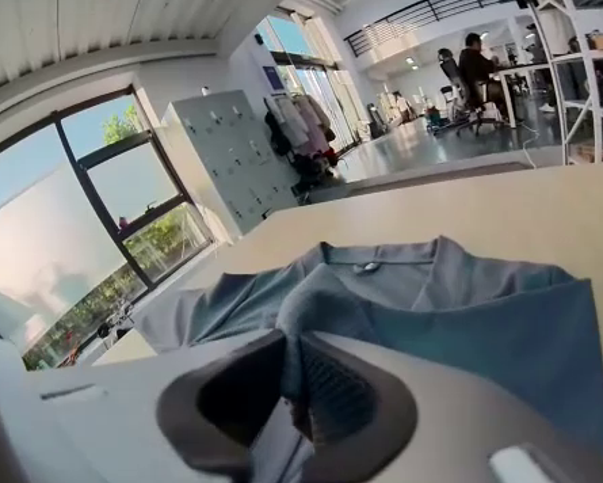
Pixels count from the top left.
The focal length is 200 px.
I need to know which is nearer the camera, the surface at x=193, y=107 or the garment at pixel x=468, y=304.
Between the surface at x=193, y=107 and the garment at pixel x=468, y=304, the one closer to the camera is the garment at pixel x=468, y=304.
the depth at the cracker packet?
This image doesn't seem to have a cracker packet in it.
